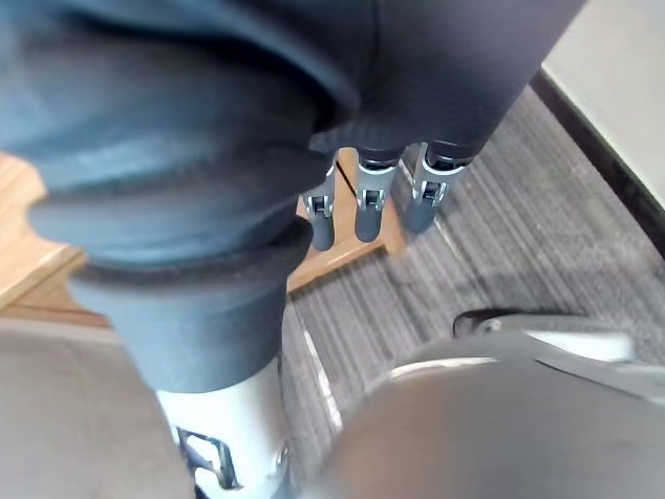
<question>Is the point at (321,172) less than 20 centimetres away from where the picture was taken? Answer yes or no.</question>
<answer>Yes</answer>
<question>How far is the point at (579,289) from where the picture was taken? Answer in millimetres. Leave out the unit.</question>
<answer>514</answer>
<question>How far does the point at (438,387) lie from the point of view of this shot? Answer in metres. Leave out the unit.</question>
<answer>0.194</answer>
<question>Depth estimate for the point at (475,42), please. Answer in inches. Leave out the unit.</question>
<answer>2.6</answer>
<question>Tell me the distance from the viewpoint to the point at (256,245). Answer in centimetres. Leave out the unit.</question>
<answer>6.0</answer>
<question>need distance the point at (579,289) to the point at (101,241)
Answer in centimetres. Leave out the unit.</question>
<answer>63.6</answer>
